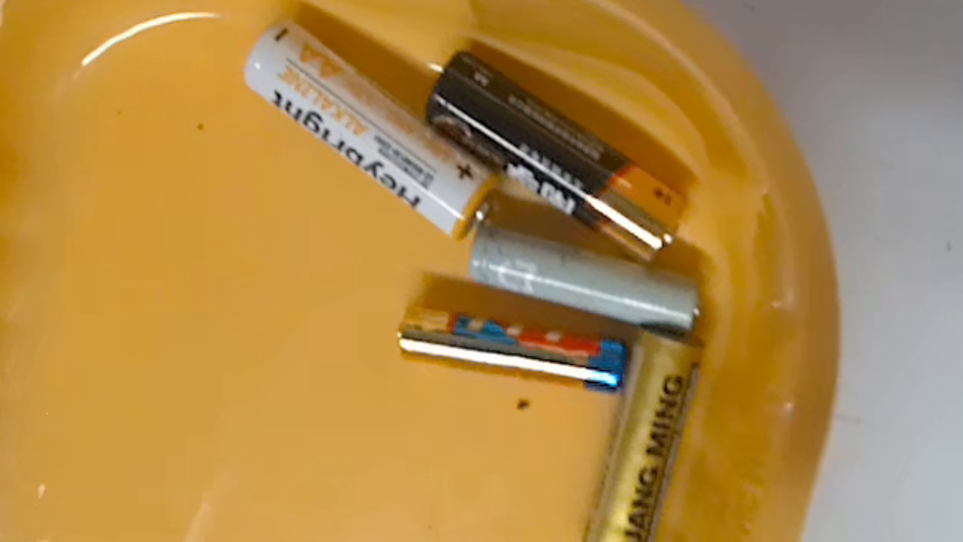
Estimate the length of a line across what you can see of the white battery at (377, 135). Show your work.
Real span ~ 4.8 cm
Endpoints: (256, 45), (476, 208)
Span in pixels = sqrt((476 - 256)**2 + (208 - 45)**2) = 274 px
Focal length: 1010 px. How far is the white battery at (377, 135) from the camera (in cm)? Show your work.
Depth = focal length * real span / span in pixels = 1010 * 4.8 / 274 = 17.7 cm
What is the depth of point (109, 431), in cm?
20.5
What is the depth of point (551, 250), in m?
0.18
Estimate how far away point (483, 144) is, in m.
0.18
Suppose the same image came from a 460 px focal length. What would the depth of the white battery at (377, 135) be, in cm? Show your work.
Depth = focal length * real span / span in pixels = 460 * 4.8 / 274 = 8.1 cm
